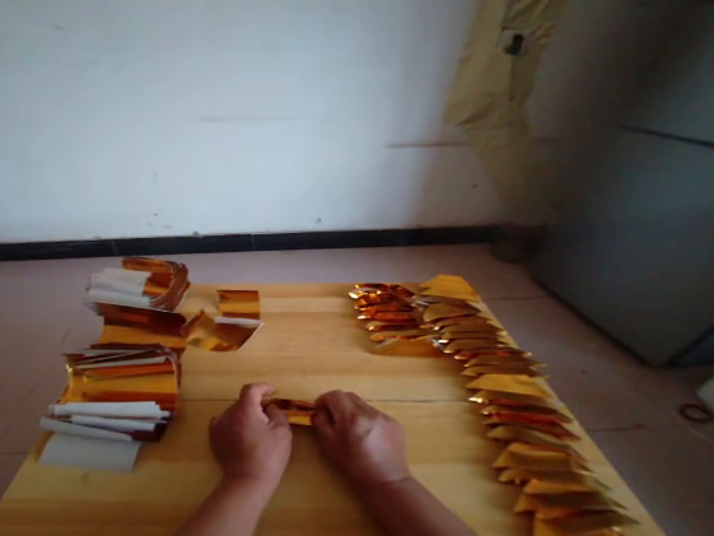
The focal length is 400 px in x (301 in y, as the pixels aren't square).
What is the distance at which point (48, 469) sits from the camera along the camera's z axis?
0.36m

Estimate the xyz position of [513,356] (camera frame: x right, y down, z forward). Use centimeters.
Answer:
(19.5, 15.3, 57.7)

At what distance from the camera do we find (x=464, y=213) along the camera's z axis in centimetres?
183.4

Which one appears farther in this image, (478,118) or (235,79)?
(478,118)

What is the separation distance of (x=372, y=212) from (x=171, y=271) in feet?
4.05

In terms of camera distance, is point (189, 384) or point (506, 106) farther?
point (506, 106)

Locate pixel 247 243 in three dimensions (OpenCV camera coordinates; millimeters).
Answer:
(-500, -151, 1756)

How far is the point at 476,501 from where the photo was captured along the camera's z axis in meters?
0.40

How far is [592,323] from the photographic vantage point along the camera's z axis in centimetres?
159.2

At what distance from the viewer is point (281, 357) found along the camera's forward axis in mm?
537

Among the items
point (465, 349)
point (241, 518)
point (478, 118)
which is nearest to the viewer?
point (241, 518)

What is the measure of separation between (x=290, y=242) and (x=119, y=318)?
1.29m

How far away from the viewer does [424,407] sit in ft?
1.62

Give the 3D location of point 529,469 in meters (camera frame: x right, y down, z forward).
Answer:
(0.162, 0.262, 0.439)

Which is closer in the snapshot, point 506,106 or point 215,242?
point 506,106

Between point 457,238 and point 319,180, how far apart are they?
72.3cm

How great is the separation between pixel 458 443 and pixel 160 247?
1580 millimetres

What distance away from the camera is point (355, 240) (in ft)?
6.20

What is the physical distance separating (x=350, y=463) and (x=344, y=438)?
0.03 metres

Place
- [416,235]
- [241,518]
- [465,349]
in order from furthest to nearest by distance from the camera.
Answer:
[416,235], [465,349], [241,518]

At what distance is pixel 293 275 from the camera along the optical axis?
4.866 ft

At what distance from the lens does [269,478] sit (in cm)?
34.6

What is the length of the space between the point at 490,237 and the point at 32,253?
2.04 metres
